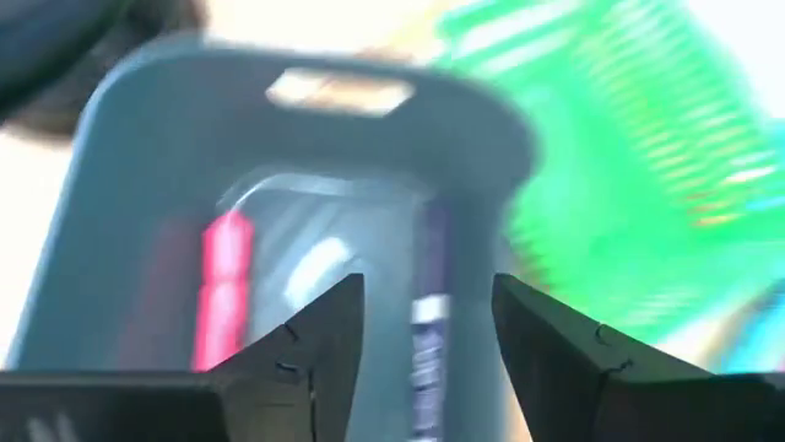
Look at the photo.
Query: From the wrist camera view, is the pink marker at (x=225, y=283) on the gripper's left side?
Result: yep
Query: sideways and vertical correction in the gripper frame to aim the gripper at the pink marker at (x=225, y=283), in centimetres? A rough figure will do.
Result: 9 to the left / 3 down
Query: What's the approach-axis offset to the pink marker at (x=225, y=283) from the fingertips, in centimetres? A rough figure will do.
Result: 6
